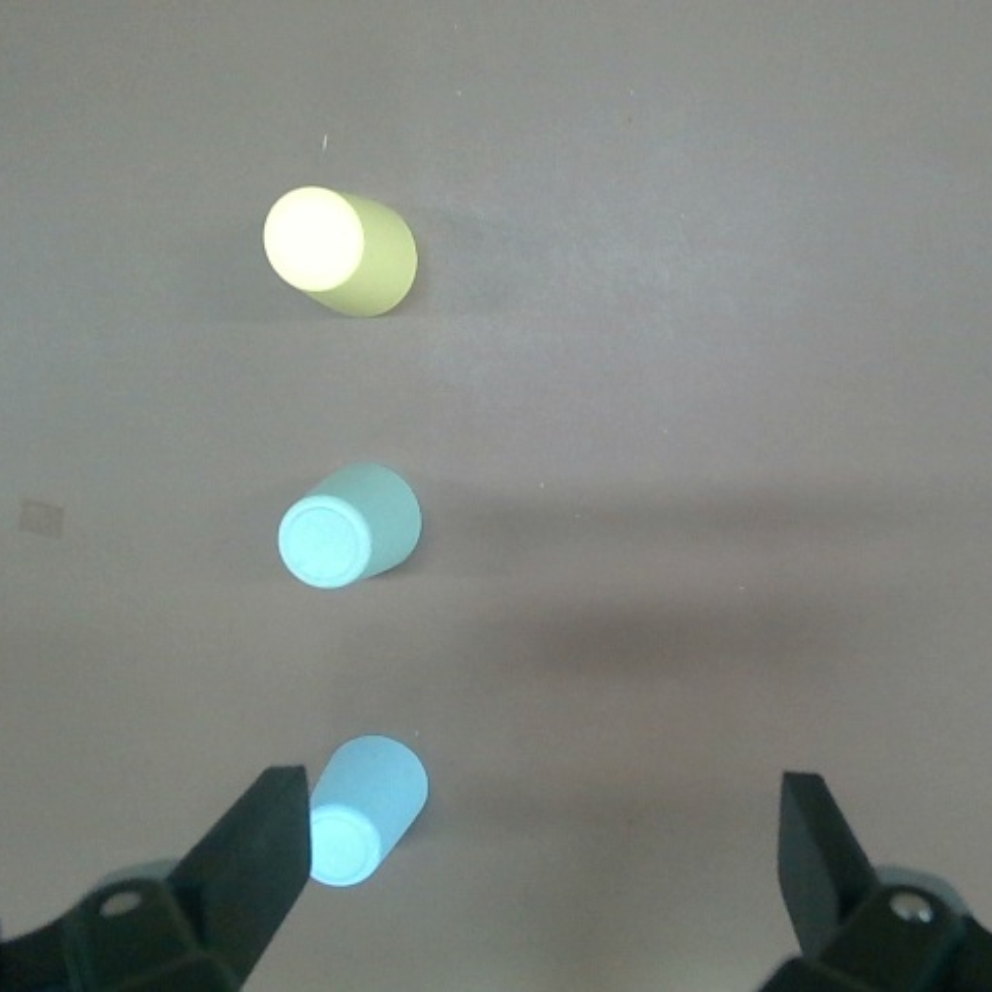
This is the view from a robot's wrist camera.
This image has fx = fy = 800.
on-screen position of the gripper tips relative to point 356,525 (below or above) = below
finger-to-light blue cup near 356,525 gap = 0.336 m
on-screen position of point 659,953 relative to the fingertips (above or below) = below
